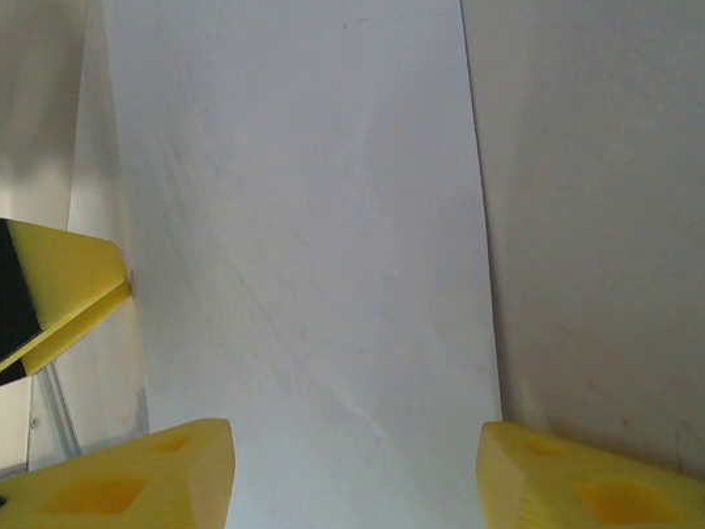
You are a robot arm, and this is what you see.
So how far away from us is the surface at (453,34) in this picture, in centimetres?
Its depth is about 9.9 cm.

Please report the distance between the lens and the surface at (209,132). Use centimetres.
It's about 18.2 cm away.

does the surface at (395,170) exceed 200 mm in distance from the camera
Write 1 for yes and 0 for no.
0

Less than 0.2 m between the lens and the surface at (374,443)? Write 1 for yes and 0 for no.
1

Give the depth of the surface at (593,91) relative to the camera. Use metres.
Its depth is about 0.079 m.

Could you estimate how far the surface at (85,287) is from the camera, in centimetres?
The camera is 17.2 cm from the surface at (85,287).

